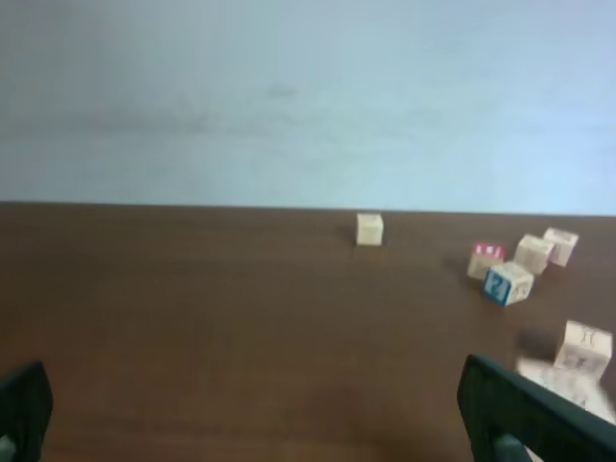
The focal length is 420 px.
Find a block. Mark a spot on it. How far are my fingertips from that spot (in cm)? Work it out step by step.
Where the fingertips would meet: at (254, 379), depth ≈ 9.5 cm
Block: at (508, 280), depth ≈ 41.2 cm
Forward = object depth - fingertip depth = 41.2 - 9.5 = 31.7 cm
Right of the fingertips ≈ 25.0 cm
Down from the fingertips ≈ 1.4 cm
Distance = √(forward² + right² + down²) = √(31.7² + 25.0² + 1.4²) = 40.4 cm
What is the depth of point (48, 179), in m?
0.666
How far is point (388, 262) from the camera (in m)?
0.499
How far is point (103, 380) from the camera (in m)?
0.345
